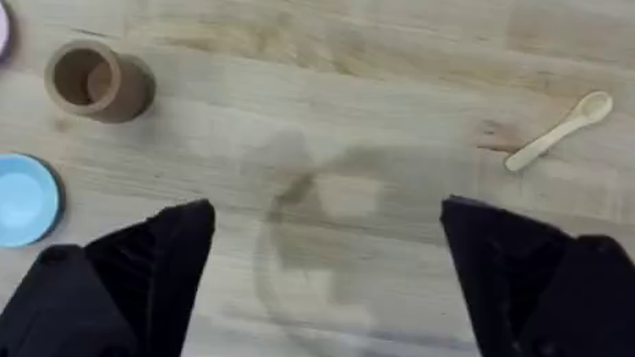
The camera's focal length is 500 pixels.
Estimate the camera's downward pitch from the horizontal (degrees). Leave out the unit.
89
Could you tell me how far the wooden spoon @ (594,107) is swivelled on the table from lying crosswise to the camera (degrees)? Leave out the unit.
38
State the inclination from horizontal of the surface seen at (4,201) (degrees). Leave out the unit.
1
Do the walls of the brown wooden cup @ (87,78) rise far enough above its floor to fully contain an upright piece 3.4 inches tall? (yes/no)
no
